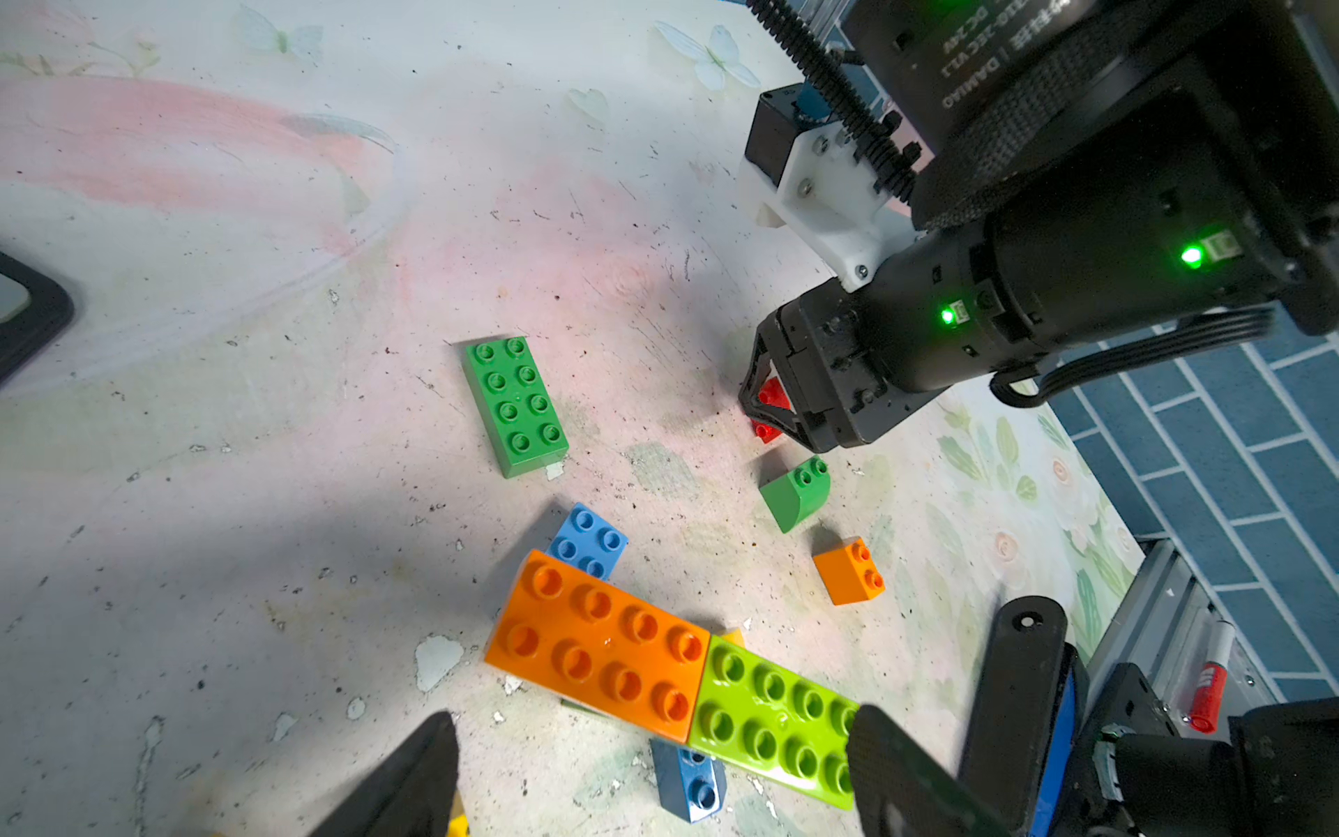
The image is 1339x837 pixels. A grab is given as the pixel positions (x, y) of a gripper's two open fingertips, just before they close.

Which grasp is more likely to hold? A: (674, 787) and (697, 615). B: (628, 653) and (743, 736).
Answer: A

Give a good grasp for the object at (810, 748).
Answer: [[634, 774], [681, 603]]

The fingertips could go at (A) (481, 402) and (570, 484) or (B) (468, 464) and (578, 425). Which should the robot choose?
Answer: B

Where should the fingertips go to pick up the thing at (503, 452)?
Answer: [[462, 425], [560, 398]]

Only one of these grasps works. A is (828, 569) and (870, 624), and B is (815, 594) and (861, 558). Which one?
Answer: B

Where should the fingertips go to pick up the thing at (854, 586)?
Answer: [[811, 532], [867, 614]]

